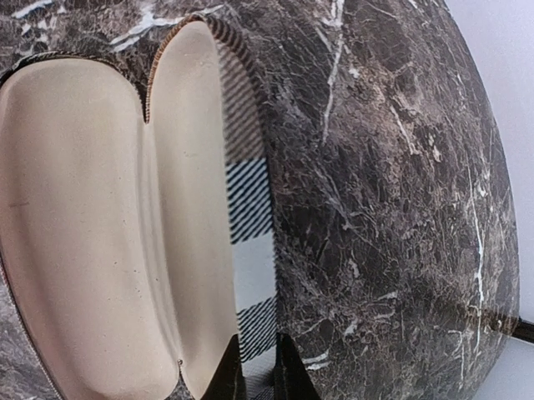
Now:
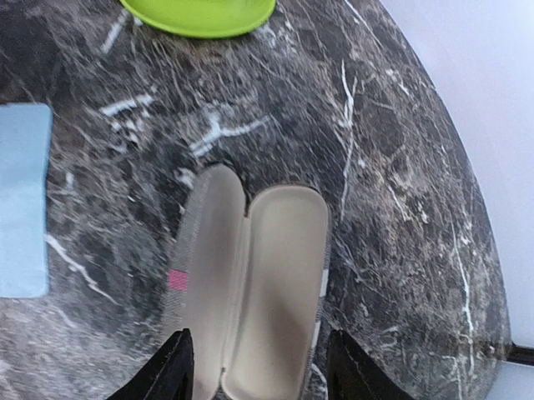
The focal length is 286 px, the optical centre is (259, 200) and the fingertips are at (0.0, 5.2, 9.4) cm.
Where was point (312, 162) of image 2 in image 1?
[282, 63]
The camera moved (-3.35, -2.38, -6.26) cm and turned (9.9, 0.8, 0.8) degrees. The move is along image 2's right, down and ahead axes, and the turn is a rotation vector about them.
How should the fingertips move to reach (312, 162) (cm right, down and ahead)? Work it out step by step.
Same point in image 1: (282, 63)
Lens distortion: too large to triangulate
Depth by eye ≈ 23.5 cm
Right of the camera = (x − centre x) × depth ÷ focal length = (312 − 259) × 23.5 ÷ 286 = 4.4 cm
Down from the camera = (y − centre y) × depth ÷ focal length = (162 − 200) × 23.5 ÷ 286 = -3.1 cm
From the fingertips = (right, down, depth) − fingertips = (4.4, -3.1, 23.5) − (0.0, 5.2, 9.4) = (4.4, -8.3, 14.1) cm
Would the fingertips close on that exact spot? no
